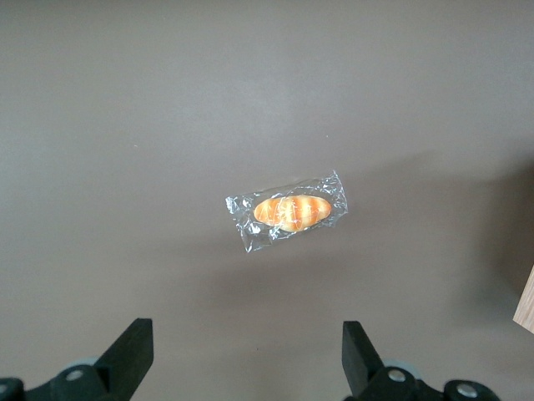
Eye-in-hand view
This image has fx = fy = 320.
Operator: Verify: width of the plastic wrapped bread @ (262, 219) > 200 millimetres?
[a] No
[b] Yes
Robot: a
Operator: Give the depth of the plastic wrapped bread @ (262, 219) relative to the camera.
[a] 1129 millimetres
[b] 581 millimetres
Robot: b
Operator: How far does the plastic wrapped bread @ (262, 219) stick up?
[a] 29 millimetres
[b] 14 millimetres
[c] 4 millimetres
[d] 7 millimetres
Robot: a
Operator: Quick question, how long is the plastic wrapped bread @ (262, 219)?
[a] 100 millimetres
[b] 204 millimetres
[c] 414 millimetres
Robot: b
